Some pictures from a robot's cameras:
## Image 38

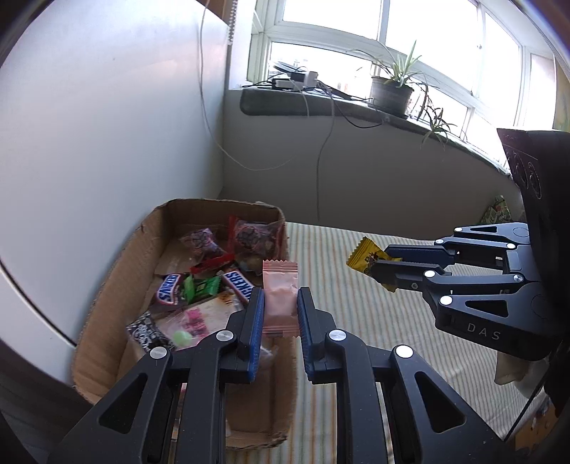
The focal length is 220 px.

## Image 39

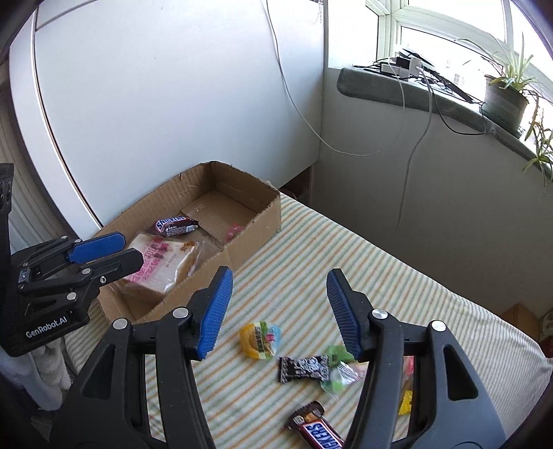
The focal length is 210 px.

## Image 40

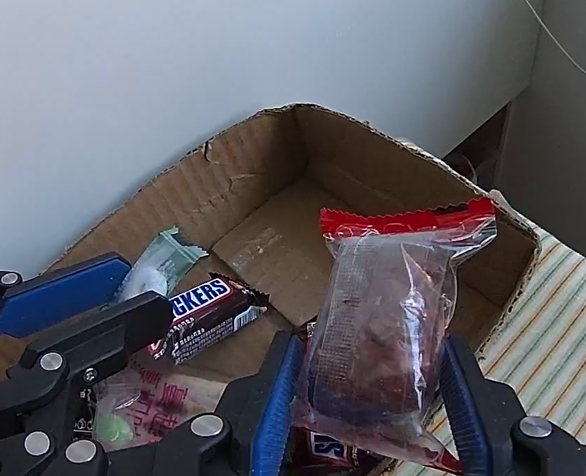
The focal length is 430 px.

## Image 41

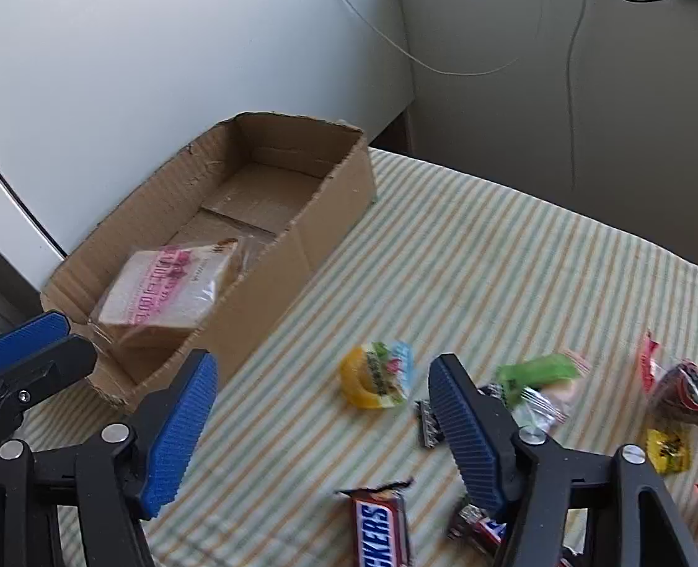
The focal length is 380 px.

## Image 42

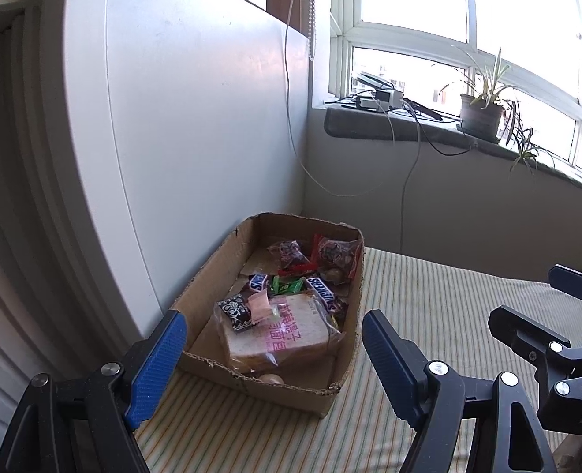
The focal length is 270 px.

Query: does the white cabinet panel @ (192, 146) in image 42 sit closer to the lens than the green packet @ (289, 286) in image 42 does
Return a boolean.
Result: true
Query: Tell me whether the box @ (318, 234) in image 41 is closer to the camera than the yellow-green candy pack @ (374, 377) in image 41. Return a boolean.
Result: false
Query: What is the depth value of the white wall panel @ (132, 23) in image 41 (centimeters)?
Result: 23.1
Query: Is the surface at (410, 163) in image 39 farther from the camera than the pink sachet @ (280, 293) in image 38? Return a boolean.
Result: true
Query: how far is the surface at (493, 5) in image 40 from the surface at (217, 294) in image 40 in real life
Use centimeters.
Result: 37.3
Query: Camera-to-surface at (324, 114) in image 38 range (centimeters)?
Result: 53.0
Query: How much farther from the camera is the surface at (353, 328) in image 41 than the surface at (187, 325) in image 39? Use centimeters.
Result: 17.7
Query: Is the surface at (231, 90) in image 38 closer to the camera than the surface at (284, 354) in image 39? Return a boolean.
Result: false
